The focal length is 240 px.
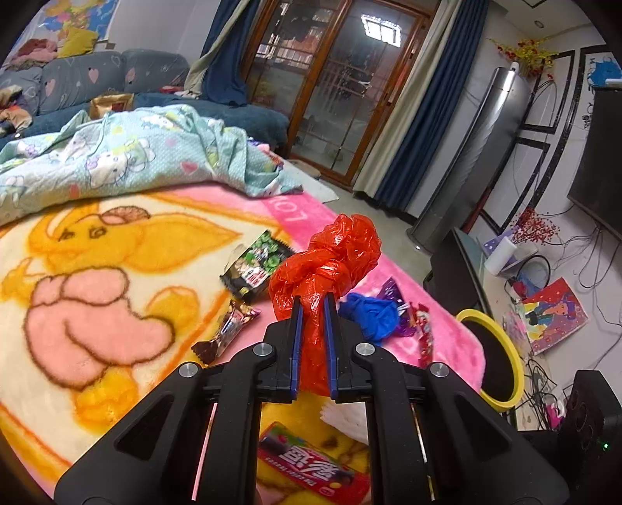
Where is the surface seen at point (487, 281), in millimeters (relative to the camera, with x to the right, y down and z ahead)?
(810, 159, 873)

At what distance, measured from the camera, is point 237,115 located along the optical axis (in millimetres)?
1494

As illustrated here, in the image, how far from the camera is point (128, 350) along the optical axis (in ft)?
0.486

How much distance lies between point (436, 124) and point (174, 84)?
2733 mm

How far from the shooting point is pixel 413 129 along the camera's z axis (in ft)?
5.626

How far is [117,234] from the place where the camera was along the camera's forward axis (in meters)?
0.236

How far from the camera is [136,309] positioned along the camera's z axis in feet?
0.595

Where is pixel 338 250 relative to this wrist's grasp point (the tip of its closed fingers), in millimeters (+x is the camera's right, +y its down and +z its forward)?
(17, -33, 16)

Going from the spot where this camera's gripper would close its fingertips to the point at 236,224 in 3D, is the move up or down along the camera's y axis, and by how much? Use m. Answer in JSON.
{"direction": "up", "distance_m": 0.069}

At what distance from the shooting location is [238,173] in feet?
1.289

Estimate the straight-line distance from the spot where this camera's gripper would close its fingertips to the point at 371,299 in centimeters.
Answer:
16.6

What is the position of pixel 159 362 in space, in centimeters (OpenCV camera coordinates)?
(-12.8, 9.7, 15.5)

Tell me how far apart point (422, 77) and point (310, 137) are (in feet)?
4.477

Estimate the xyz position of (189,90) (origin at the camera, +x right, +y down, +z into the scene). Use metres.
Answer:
(-1.189, -1.537, 1.753)

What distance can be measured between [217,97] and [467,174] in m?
2.299

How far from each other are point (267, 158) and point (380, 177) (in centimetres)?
178.1

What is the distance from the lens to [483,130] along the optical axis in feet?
4.364

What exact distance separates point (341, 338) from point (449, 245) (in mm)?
1428

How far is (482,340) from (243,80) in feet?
9.352

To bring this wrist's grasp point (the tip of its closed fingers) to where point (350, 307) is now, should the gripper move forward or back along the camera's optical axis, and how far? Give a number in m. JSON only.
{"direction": "forward", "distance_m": 0.126}

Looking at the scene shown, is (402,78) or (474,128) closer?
(474,128)

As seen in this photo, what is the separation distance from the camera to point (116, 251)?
0.712 ft

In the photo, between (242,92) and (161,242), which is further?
(242,92)

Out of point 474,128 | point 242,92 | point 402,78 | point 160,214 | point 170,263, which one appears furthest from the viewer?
point 242,92

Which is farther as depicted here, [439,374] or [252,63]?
[252,63]

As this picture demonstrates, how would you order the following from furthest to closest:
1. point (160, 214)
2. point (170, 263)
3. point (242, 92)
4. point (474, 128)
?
point (242, 92)
point (474, 128)
point (160, 214)
point (170, 263)

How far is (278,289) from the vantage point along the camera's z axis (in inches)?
5.53
